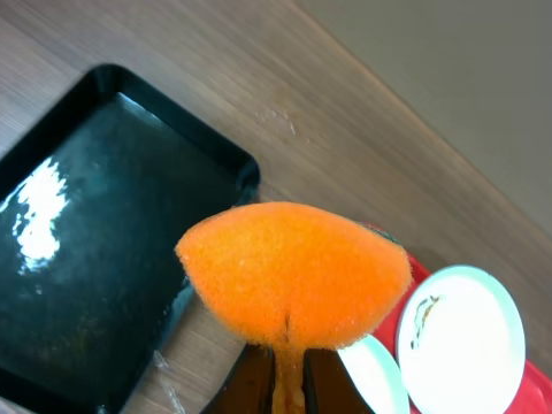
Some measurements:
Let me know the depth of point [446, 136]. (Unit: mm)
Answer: 534 mm.
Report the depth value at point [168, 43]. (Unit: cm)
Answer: 42.3 cm.
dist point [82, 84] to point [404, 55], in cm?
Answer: 37.4 cm.
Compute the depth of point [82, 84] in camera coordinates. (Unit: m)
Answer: 0.345 m.
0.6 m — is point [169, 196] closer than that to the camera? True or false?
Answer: True.
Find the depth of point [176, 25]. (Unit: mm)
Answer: 431 mm.
